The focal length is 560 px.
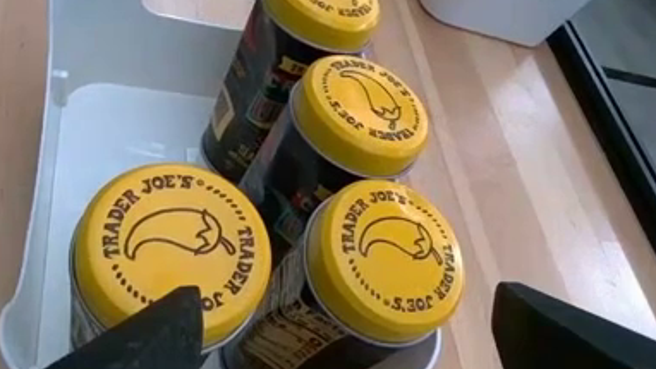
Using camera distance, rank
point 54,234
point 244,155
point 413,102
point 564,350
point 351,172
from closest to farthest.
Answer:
point 564,350
point 351,172
point 413,102
point 54,234
point 244,155

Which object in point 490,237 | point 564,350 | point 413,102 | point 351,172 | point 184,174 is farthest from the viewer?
point 490,237

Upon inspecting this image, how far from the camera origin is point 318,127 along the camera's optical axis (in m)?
0.182

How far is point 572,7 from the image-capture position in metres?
0.467

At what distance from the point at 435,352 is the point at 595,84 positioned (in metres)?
0.369

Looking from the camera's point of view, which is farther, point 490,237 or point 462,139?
point 462,139

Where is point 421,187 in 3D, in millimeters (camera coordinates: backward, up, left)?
(-351, -3, -57)

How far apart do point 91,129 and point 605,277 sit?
0.325 m

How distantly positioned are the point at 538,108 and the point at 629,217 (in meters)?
0.106

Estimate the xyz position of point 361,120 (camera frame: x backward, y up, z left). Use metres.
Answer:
(-0.185, 0.020, -0.011)

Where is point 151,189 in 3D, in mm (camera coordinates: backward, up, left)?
(-139, -1, 45)

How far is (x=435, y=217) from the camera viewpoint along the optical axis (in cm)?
17.4

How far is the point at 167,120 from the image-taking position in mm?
292

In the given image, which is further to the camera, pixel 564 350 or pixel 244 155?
pixel 244 155

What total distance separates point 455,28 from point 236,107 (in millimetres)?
281

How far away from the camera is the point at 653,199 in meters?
0.417

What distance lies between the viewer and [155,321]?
82mm

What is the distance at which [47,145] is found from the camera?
0.684ft

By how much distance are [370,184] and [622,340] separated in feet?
0.318

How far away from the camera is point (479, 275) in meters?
0.327

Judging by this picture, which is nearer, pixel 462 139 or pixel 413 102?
pixel 413 102

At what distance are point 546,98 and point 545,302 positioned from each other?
0.411 meters

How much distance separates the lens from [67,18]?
0.810 ft
